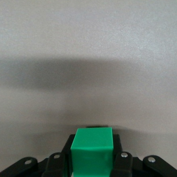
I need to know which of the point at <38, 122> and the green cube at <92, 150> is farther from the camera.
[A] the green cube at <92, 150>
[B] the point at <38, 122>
[B]

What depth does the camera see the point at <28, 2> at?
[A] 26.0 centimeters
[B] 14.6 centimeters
[B]

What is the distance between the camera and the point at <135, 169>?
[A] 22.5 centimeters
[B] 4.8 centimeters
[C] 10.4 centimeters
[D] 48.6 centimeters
[C]

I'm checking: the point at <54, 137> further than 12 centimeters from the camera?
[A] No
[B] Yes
[B]

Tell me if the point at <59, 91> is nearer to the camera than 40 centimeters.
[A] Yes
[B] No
[A]

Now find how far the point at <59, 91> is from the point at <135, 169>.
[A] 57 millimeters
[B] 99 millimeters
[B]

